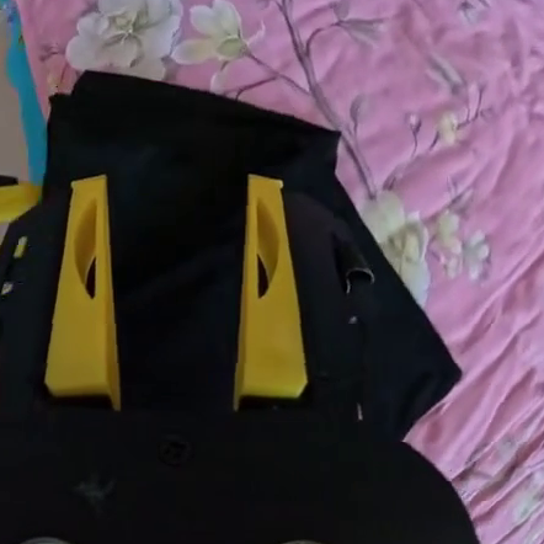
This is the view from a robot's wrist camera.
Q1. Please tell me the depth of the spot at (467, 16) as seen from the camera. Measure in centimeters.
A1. 30.6 cm.

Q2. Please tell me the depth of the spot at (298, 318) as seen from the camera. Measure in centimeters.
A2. 8.0 cm.

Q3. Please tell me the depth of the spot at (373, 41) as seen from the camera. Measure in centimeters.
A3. 29.6 cm.

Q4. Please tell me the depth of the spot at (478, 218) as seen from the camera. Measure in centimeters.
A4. 30.4 cm.

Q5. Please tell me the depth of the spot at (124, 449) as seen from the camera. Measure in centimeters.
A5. 4.9 cm.

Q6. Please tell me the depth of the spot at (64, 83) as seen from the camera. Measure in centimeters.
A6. 25.6 cm.

